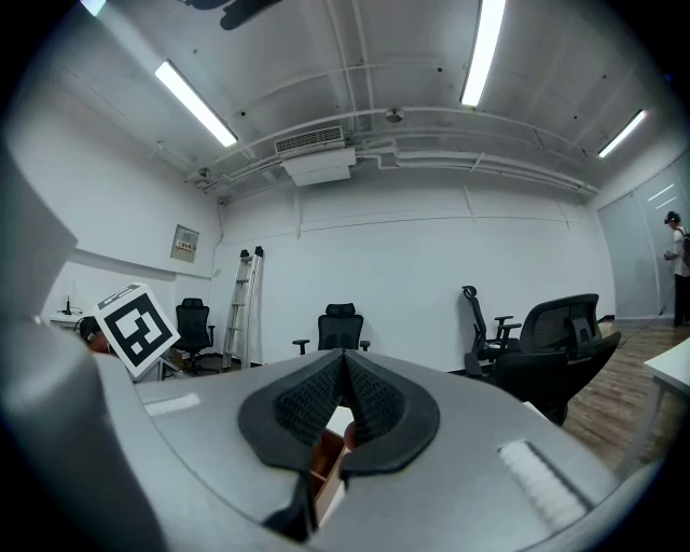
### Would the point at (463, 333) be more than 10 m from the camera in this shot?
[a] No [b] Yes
a

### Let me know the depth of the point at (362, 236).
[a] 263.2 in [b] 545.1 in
a

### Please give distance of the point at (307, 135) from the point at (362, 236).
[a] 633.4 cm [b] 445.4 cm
b

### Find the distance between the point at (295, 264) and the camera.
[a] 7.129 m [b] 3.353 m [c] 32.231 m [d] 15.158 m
a

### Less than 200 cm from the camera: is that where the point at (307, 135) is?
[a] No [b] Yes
a

